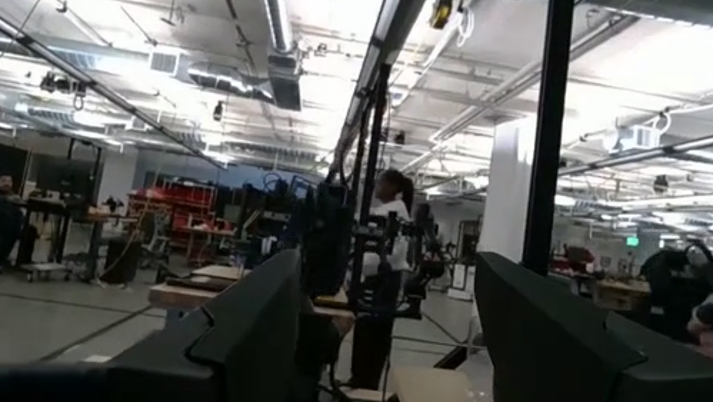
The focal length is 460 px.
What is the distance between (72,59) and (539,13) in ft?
16.354

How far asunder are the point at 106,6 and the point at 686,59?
5180mm

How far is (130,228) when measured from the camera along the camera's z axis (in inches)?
210.13

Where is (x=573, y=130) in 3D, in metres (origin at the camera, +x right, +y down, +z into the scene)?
(2.451, -0.791, 5.199)

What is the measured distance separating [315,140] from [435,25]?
250.9cm

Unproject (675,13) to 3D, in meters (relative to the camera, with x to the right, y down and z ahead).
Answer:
(1.763, -1.036, 2.524)

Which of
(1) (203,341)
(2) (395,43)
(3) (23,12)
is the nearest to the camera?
(1) (203,341)

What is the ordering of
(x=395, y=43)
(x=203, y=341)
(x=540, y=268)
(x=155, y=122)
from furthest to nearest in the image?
(x=155, y=122), (x=395, y=43), (x=540, y=268), (x=203, y=341)

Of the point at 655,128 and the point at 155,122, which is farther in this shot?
the point at 155,122

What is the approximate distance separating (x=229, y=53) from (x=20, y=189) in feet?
9.154

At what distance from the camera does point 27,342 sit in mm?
3174

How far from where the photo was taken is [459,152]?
564.4 centimetres

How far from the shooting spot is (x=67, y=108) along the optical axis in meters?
5.579

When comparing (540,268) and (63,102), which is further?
(63,102)

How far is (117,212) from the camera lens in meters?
5.362

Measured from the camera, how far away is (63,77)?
18.384ft

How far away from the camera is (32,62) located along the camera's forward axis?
5.439 m

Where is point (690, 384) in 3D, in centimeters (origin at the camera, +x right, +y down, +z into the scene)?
(3.4, 1.9, 4.7)

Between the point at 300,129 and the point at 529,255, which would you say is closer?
the point at 529,255

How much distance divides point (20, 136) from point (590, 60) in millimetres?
6249

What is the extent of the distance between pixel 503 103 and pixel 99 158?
4775 millimetres

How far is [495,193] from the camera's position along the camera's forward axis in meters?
5.030

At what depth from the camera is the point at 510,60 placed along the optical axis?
171.43 inches
